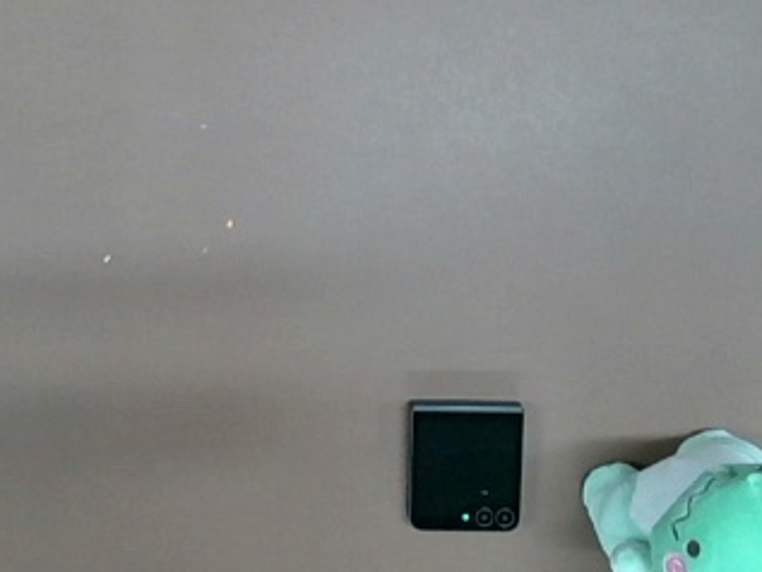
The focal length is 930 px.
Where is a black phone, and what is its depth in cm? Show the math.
Location: (465, 443)
Endpoints: (465, 402), (465, 529)
Span in the image = 529 - 402 = 127 px
Real span ≈ 8.2 cm
Depth = focal length · real span / span in the image = 930 · 8.2 / 127 = 60.0 cm
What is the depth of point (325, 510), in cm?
60.8
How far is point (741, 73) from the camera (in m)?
0.571
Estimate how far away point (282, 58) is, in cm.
57.8
